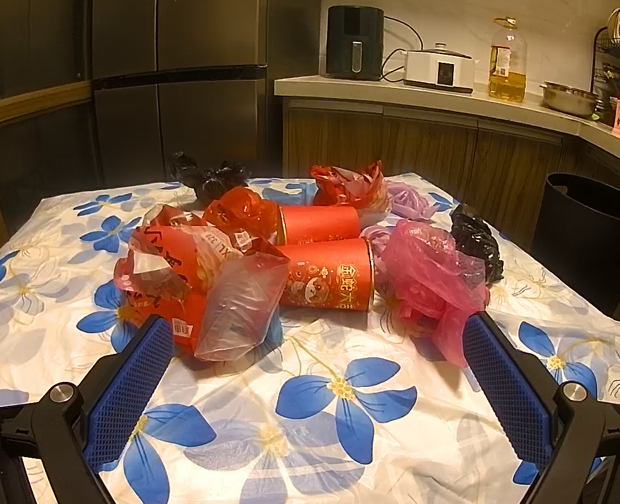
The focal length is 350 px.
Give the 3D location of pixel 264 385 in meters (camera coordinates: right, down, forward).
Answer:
(-0.033, 0.097, 0.241)

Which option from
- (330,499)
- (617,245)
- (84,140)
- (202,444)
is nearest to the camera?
(330,499)

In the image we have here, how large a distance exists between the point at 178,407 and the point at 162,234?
124 mm

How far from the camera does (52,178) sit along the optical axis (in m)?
1.06

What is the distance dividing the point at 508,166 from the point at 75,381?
3.744ft

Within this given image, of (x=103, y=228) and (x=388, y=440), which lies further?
(x=103, y=228)

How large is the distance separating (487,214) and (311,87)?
691mm

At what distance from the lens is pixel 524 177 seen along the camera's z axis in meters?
0.95

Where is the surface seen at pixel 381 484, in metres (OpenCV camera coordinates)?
(0.042, 0.143, 0.179)

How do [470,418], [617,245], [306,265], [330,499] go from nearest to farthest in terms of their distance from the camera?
1. [330,499]
2. [470,418]
3. [306,265]
4. [617,245]

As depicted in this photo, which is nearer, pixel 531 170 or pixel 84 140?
pixel 531 170

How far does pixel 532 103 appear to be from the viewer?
1159 millimetres

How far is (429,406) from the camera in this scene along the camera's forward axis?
0.24 meters

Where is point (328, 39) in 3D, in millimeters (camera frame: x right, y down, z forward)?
(70, -825, 1199)

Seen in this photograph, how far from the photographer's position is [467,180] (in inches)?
39.75

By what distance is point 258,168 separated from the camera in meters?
1.05

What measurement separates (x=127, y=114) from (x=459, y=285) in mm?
1215

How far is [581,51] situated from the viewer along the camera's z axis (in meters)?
1.06

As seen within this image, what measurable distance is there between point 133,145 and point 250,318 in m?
1.12

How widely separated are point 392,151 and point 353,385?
0.91 metres

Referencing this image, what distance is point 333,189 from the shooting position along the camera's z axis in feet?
1.35

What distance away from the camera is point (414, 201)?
1.653 feet

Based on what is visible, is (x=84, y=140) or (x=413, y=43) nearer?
(x=84, y=140)
